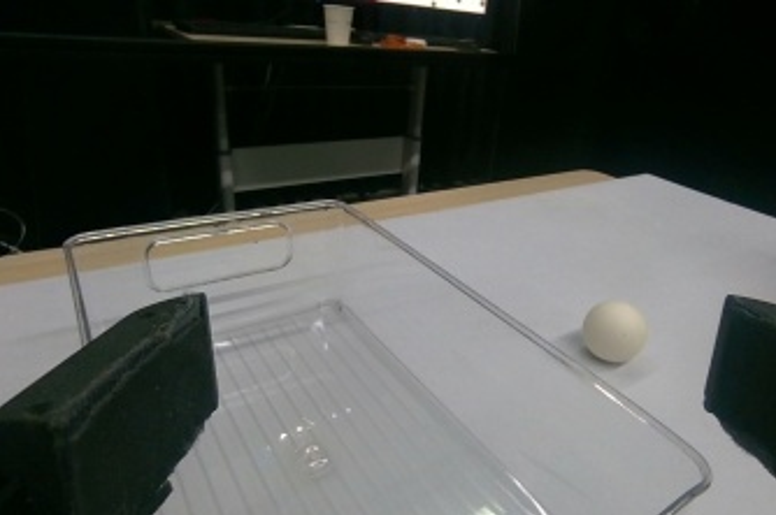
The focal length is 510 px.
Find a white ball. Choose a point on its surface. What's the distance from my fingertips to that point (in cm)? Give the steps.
Where the fingertips would meet: pixel (461, 307), depth ≈ 11.2 cm
White ball: pixel (616, 328), depth ≈ 31.4 cm
Forward = object depth - fingertip depth = 31.4 - 11.2 = 20.2 cm
Right of the fingertips ≈ 11.6 cm
Down from the fingertips ≈ 2.5 cm
Straight-line distance = sqrt(forward^2 + right^2 + down^2) = sqrt(20.2^2 + 11.6^2 + 2.5^2) = 23.4 cm
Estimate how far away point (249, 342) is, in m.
0.314
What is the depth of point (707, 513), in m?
0.236
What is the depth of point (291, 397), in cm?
27.5
